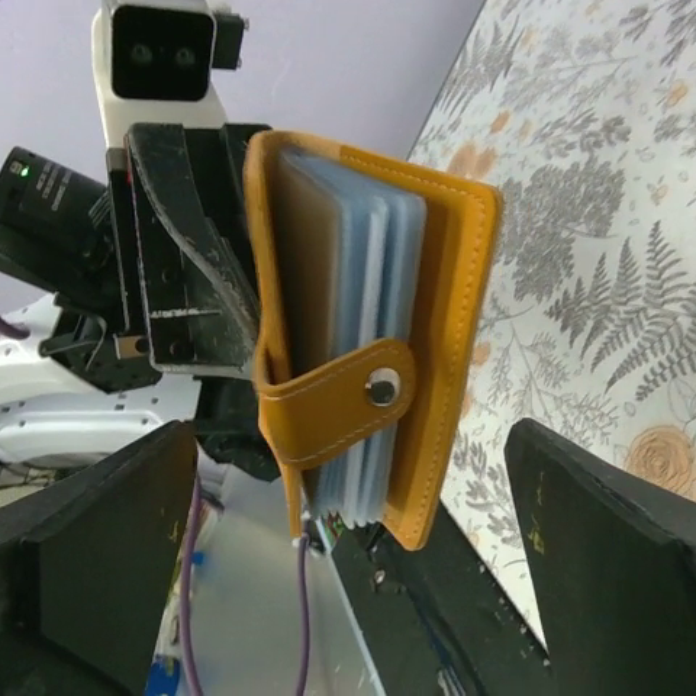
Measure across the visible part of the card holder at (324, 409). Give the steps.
True size ~ 5.0 cm
Edges: (260, 327), (467, 367)
Apparent size = sqrt((467 - 260)**2 + (367 - 327)**2) = 211 px
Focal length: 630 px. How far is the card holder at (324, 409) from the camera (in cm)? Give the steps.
Distance from the camera = focal length * true size / apparent size = 630 * 5.0 / 211 = 14.9 cm
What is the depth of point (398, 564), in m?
0.46
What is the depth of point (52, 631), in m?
0.08
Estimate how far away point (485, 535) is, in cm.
39.5
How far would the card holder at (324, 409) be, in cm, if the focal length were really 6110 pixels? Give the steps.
Distance from the camera = focal length * true size / apparent size = 6110 * 5.0 / 211 = 144.8 cm
